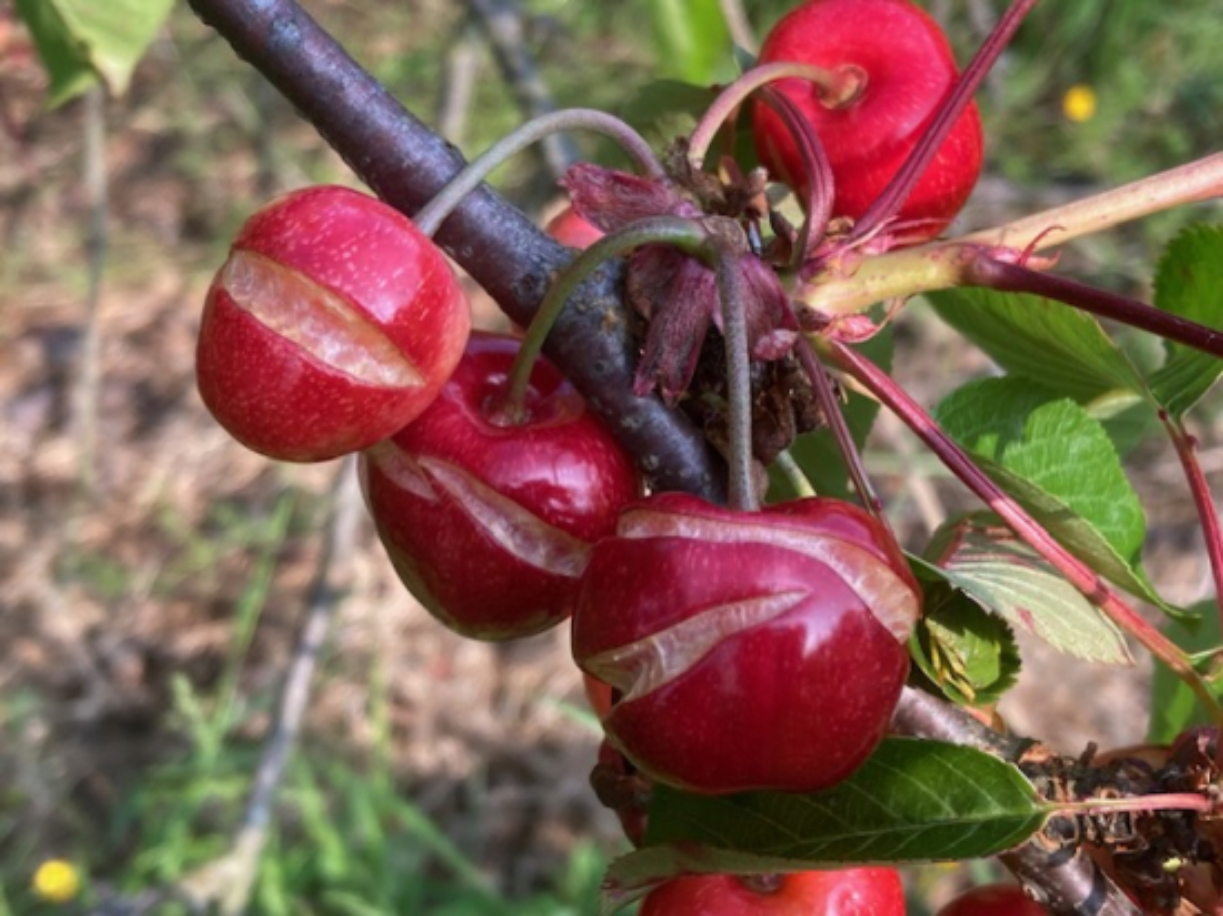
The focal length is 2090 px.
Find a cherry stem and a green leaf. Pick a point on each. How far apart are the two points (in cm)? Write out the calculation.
Cherry stem: pixel (737, 374), depth ≈ 16.8 cm
Green leaf: pixel (841, 819), depth ≈ 17.5 cm
Gap across the image ≈ 3.8 cm
Depth gap = 17.5 − 16.8 = 0.7 cm
Total distance = √(gap across the image² + depth gap²) = √(3.8² + 0.7²) = 3.9 cm
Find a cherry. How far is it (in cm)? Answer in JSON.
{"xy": [748, 641], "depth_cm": 15.8}
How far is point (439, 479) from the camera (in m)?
0.180
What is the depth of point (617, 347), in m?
0.179
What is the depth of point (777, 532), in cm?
16.1
